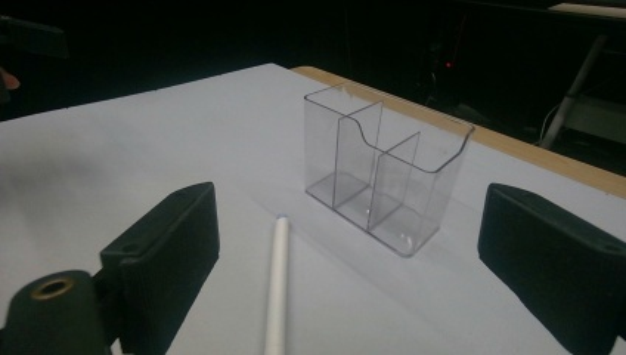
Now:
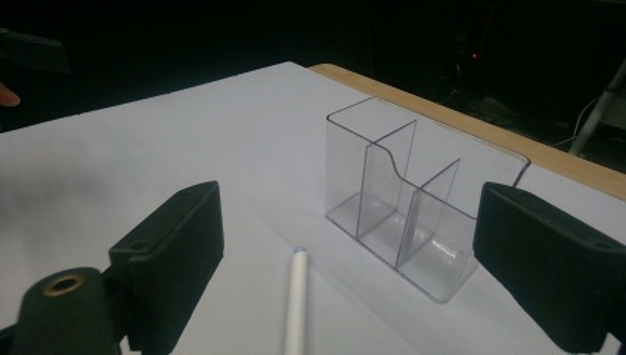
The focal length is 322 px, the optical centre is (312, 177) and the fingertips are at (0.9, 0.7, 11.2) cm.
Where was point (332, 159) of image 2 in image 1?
[310, 135]
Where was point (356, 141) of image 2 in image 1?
[330, 115]
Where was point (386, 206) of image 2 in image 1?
[359, 182]
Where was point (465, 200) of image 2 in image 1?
[428, 163]
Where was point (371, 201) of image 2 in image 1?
[345, 177]
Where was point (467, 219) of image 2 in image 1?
[427, 175]
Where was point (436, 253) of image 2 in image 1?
[403, 218]
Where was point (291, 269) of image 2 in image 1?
[274, 233]
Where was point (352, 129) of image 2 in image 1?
[326, 105]
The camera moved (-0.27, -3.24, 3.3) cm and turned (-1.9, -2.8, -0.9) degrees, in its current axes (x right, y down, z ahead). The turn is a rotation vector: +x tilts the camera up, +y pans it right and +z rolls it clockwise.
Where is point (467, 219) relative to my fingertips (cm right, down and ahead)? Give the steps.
In image 1: (427, 175)
Lens distortion: small
Without the rotation = (427, 175) rotated by (1.9, 2.8, 0.9) degrees = (445, 166)
Shift in y = 166 − 219 = -53 px
Pixels from centre = 166 − 177 = -11 px
Depth = (focal length × move down − pixels from centre × move ahead) / shift = (322 × (-3.24) − (-11) × 3.3) / (-53) = (-1043.28 − (-36.3)) / (-53) = -1006.98 / (-53) = 19.0 cm
Right of the camera = (x − centre x) × depth / focal length = (467 − 312) × 19.0 / 322 = 9.1 cm
Down from the camera = (y − centre y) × depth / focal length = (219 − 177) × 19.0 / 322 = 2.5 cm
Offset = (right, down, depth) − fingertips = (9.1, 2.5, 19.0) − (0.9, 0.7, 11.2) = (8.2, 1.8, 7.8) cm
Between the fingers? no
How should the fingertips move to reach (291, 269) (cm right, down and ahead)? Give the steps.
In image 1: (274, 233)
Lens distortion: small
Without the rotation = (274, 233) rotated by (1.9, 2.8, 0.9) degrees = (289, 221)
Shift in y = 221 − 269 = -48 px
Pixels from centre = 221 − 177 = 44 px
Depth = (focal length × move down − pixels from centre × move ahead) / shift = (322 × (-3.24) − 44 × 3.3) / (-48) = (-1043.28 − 145.2) / (-48) = -1188.48 / (-48) = 24.8 cm
Right of the camera = (x − centre x) × depth / focal length = (291 − 312) × 24.8 / 322 = -1.6 cm
Down from the camera = (y − centre y) × depth / focal length = (269 − 177) × 24.8 / 322 = 7.1 cm
Offset = (right, down, depth) − fingertips = (-1.6, 7.1, 24.8) − (0.9, 0.7, 11.2) = (-2.5, 6.4, 13.6) cm
Between the fingers? no
